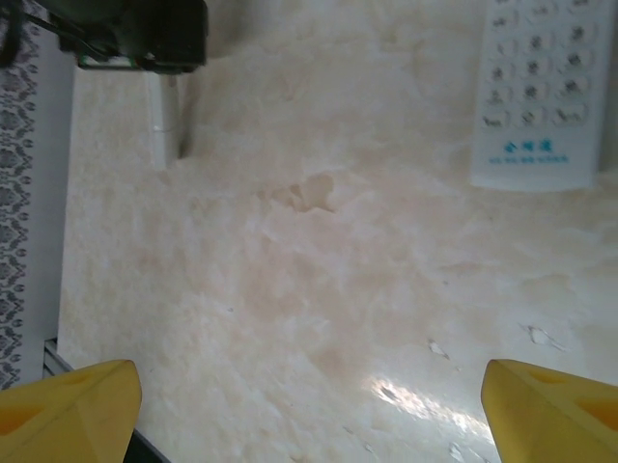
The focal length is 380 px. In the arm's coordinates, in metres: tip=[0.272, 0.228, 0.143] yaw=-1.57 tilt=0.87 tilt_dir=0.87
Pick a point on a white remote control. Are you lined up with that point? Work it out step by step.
White remote control: pixel (544, 77)
Going straight down, the gripper lands at: (484, 316)
Gap right in the picture ~ 0.035 m
Gap up in the picture ~ 0.104 m
Picture right, in the arm's axes = (cos(yaw), sin(yaw)) = (cos(-1.57), sin(-1.57)) = (0.001, -1.000)
Picture up, in the arm's axes = (-sin(yaw), cos(yaw)) = (1.000, 0.001)
Move = gap right * picture right + gap up * picture up = 0.035 * (0.001, -1.000) + 0.104 * (1.000, 0.001) = (0.104, -0.035) m
New position = tip + move = (0.272, 0.228) + (0.104, -0.035) = (0.376, 0.193) m
Length of the move = sqrt(0.104**2 + (-0.035)**2) = 0.110 m
Lined up (within 0.02 m)? 0.110 >= 0.02, so no
